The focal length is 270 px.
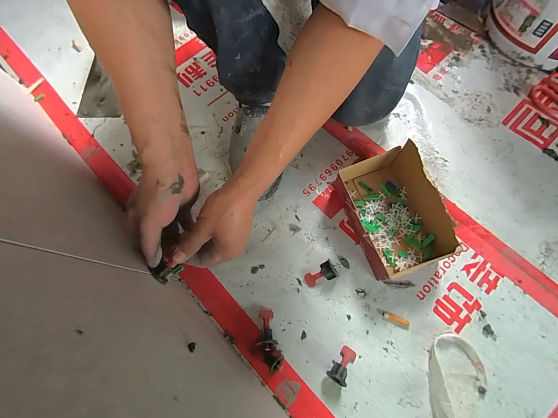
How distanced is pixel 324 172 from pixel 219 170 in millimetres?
205

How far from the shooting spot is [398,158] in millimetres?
465

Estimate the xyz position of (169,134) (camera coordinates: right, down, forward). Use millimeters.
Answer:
(-135, -92, 335)

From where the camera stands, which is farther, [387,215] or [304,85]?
[387,215]

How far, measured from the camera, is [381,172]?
499mm

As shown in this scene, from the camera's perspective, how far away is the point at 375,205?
0.482 m

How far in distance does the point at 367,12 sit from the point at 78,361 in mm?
347

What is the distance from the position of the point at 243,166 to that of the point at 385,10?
0.715ft

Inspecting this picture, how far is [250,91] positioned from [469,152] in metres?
0.432

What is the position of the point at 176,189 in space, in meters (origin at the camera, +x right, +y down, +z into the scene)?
(-0.132, -0.025, 0.348)

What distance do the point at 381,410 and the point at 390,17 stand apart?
48.7cm

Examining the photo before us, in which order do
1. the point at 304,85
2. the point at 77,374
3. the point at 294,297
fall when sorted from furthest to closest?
1. the point at 294,297
2. the point at 304,85
3. the point at 77,374

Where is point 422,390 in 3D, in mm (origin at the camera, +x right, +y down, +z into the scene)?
(211, 268, 391)

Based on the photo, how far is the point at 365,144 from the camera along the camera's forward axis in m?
0.538

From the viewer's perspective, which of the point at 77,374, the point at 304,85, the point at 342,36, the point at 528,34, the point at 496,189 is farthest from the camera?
the point at 528,34

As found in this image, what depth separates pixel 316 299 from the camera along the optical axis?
1.445 feet

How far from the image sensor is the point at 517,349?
0.405 metres

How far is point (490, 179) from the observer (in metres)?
0.506

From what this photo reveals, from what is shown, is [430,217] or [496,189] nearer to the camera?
[430,217]

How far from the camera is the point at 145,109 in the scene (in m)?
0.319

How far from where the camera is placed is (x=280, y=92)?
1.077 ft

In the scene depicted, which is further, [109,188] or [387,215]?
[109,188]

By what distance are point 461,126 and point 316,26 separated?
41.3 centimetres
